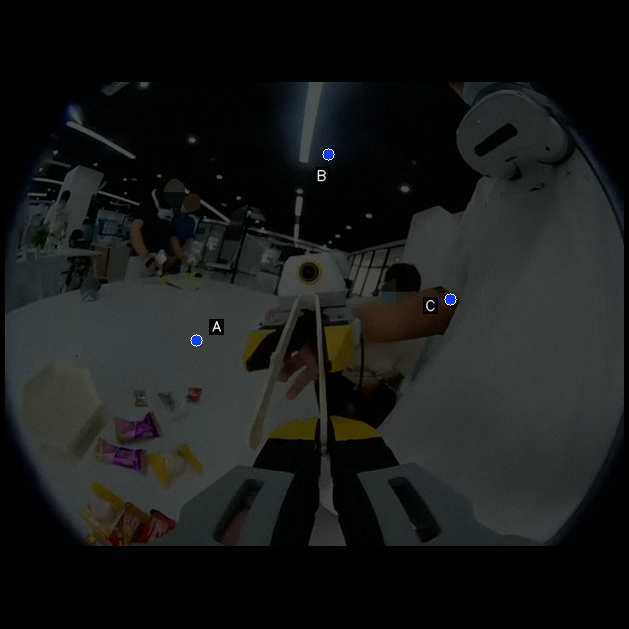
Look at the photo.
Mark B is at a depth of 2.27 m.
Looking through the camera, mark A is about 0.55 m away.
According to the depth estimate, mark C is 0.33 m from the camera.
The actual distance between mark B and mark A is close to 3.08 m.
